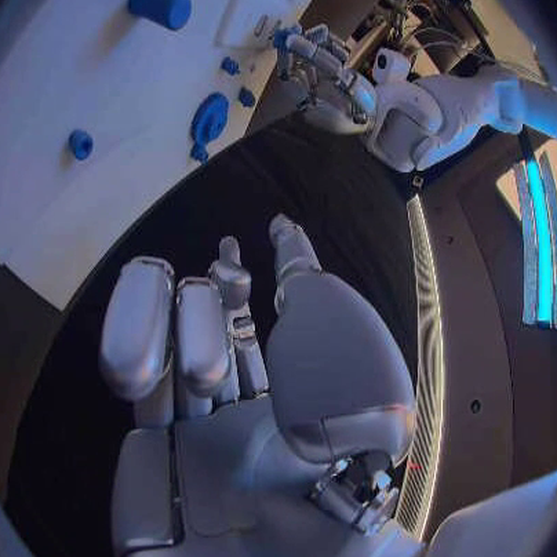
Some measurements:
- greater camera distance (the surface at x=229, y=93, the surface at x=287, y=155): The surface at x=287, y=155.
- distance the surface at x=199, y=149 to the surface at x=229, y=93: 3.0in.
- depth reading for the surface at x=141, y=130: 4.6in.
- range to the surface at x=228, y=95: 8.0in.
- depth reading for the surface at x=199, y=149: 8.6in.
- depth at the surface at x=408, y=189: 89.3in.
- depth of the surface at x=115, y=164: 4.4in.
